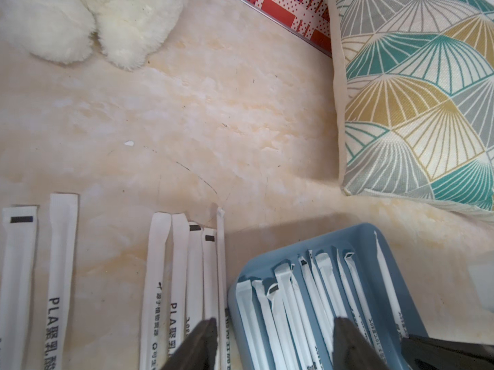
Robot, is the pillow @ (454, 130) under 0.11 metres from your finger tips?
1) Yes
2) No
2) No
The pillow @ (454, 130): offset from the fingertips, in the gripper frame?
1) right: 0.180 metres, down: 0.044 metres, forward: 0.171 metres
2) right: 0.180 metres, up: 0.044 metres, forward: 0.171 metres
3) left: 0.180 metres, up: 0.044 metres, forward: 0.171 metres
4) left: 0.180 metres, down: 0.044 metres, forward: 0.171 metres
2) right: 0.180 metres, up: 0.044 metres, forward: 0.171 metres
